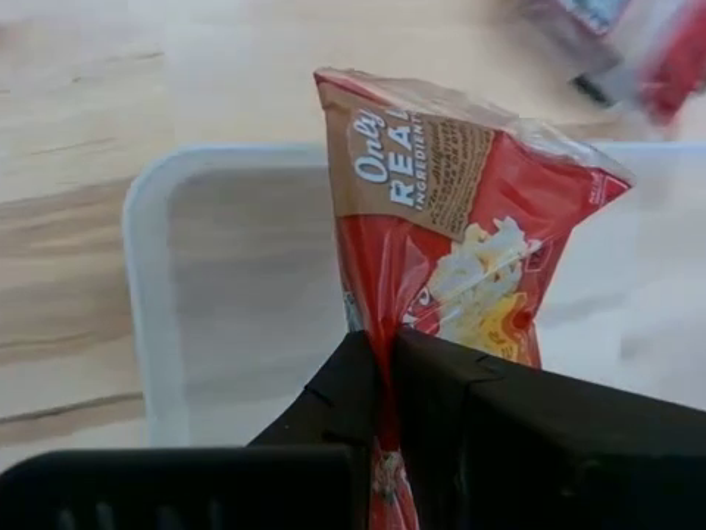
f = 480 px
estimated depth of pixel (575,293): 26 centimetres.
farther object (the bag at (456,221) | pixel (12,408)): Pixel (12,408).
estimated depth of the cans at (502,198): No cans in this image.
pixel (567,22) distance to camera: 21 centimetres.
